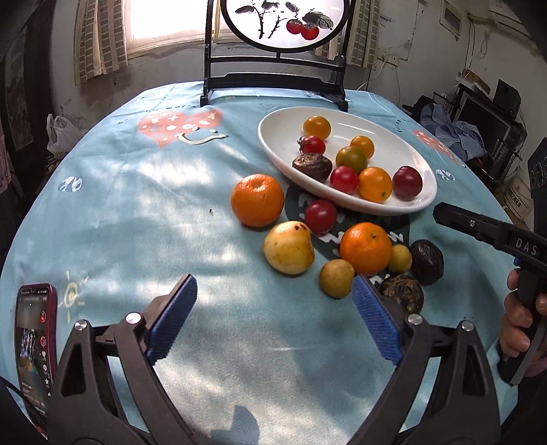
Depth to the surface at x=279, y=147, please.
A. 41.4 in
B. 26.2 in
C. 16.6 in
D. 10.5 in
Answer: D.
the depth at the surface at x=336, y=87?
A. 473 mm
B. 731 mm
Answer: A.
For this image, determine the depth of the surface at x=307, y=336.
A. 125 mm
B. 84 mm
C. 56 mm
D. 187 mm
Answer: A.
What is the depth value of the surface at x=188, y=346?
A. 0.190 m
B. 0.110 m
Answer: B.
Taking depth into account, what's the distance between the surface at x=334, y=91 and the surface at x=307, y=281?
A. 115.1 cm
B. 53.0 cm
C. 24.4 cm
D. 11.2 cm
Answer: B.
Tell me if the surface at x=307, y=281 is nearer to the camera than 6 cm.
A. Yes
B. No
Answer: B.
